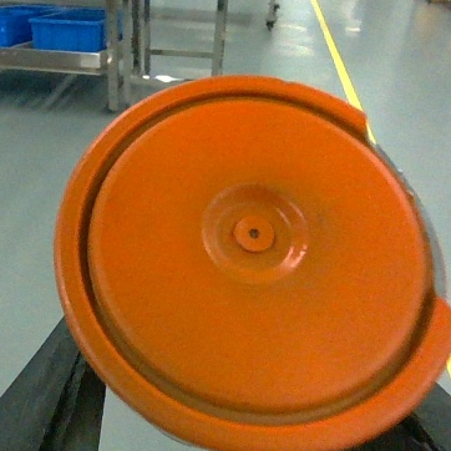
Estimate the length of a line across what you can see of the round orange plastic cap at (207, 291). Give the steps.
Actual span: about 4.8 cm
Opposite edges: (80, 347), (414, 200)
Span in pixels = sqrt((414 - 80)^2 + (347 - 200)^2) = 365 px
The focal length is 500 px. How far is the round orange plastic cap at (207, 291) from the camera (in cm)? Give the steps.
Depth = focal length * actual span / span in pixels = 500 * 4.8 / 365 = 6.6 cm
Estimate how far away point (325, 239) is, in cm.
6.7
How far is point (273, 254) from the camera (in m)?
0.067
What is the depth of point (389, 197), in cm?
6.6
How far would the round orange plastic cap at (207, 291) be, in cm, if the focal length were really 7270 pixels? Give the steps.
Depth = focal length * actual span / span in pixels = 7270 * 4.8 / 365 = 95.6 cm
